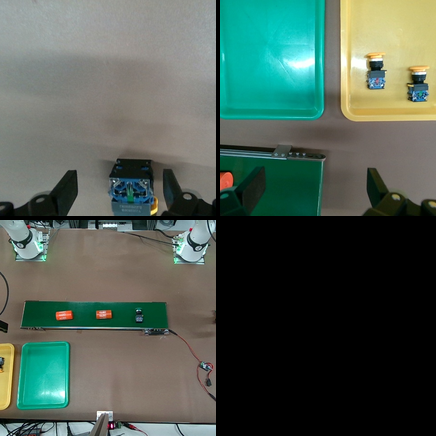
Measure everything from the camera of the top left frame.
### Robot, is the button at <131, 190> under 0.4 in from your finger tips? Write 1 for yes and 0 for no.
0

